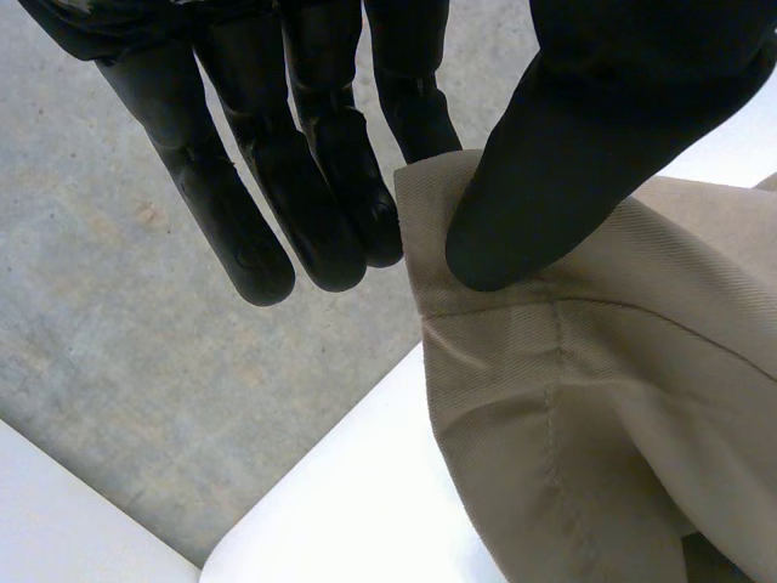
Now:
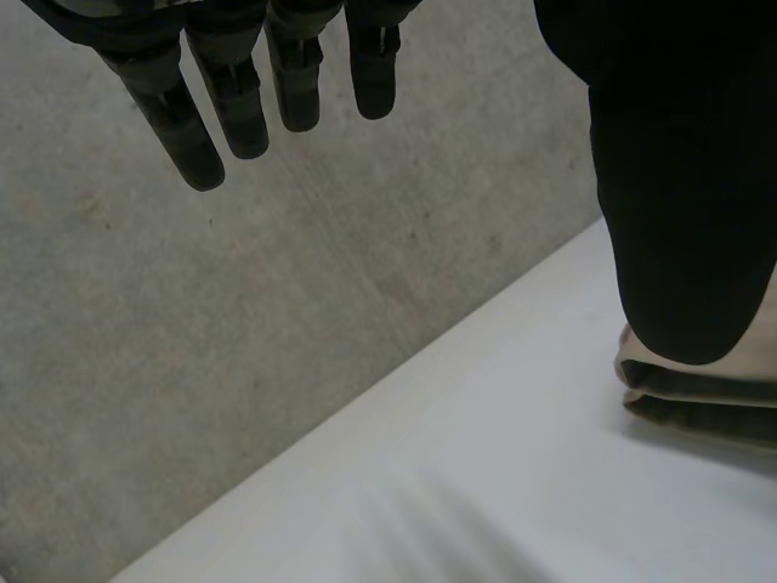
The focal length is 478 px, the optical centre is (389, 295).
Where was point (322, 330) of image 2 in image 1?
[373, 292]
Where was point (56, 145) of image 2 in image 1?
[108, 164]
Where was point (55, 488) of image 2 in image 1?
[174, 460]
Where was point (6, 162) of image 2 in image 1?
[71, 189]
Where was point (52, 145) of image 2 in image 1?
[105, 165]
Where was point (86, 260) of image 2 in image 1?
[157, 265]
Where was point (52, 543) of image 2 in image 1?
[183, 503]
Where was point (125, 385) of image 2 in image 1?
[213, 368]
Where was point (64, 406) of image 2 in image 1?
[167, 393]
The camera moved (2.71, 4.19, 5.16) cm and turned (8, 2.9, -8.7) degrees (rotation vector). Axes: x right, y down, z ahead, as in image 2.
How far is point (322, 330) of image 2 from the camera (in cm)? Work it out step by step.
In image 1: (373, 292)
Lens distortion: small
With the camera's turn undone = (373, 292) rotated by (-8, -2.9, 8.7) degrees = (344, 355)
Disparity in y = 355 - 330 = 25 px
Pixels from centre = 355 - 295 = 60 px
Depth = (focal length × move down - pixels from centre × move ahead) / disparity = (478 × 4.19 - 60 × 5.16) / 25 = (2002.82 - 309.6) / 25 = 1693.22 / 25 = 67.7 cm
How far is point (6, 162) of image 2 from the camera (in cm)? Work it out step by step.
In image 1: (71, 189)
Lens distortion: small
With the camera's turn undone = (71, 189) rotated by (-8, -2.9, 8.7) degrees = (60, 206)
Disparity in x = 60 - 6 = 54 px
Pixels from centre = 60 - 389 = -329 px
Depth = (focal length × move right - pixels from centre × move ahead) / disparity = (478 × 2.71 - (-329) × 5.16) / 54 = (1295.38 - (-1697.64)) / 54 = 2993.02 / 54 = 55.4 cm
